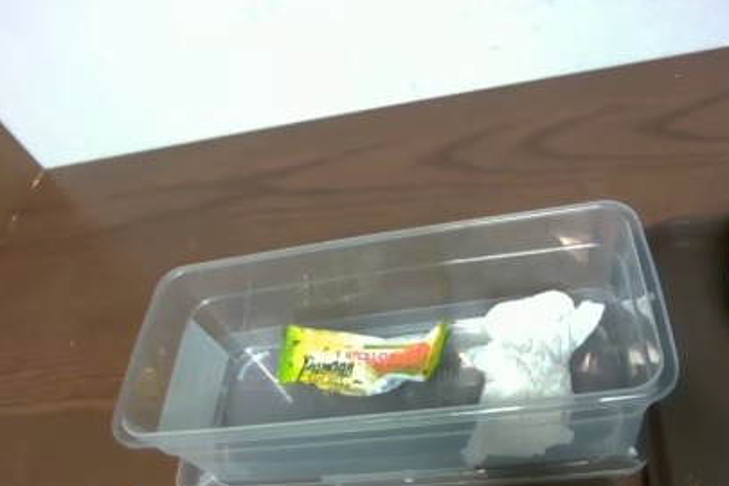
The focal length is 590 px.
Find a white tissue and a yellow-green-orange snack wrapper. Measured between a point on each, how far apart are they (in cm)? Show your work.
White tissue: at (535, 326), depth ≈ 39.4 cm
Yellow-green-orange snack wrapper: at (355, 364), depth ≈ 42.3 cm
Gap across the image ≈ 12.7 cm
Depth gap = 42.3 − 39.4 = 2.9 cm
Total distance = √(gap across the image² + depth gap²) = √(12.7² + 2.9²) = 13.0 cm
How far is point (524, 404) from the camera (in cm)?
30.1
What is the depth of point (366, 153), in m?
0.60
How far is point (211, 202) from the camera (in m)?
0.62
